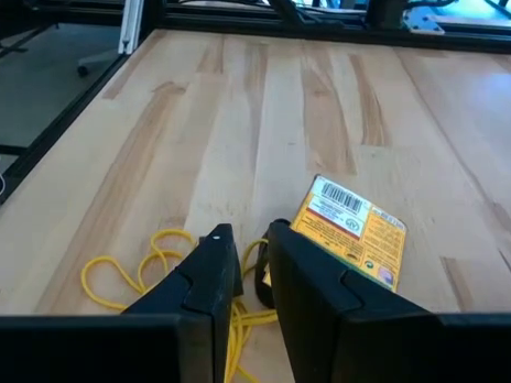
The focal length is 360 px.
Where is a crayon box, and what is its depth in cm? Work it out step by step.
Position in the image: (351, 242)
Edges: (304, 199), (401, 258)
Size in pixels = sqrt((401 - 304)^2 + (258 - 199)^2) = 114 px
Actual size ≈ 7.0 cm
Distance from the camera = focal length * actual size / size in pixels = 360 * 7.0 / 114 = 22.1 cm
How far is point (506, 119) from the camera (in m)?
0.387
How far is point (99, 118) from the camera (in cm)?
36.9
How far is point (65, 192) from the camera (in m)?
0.284
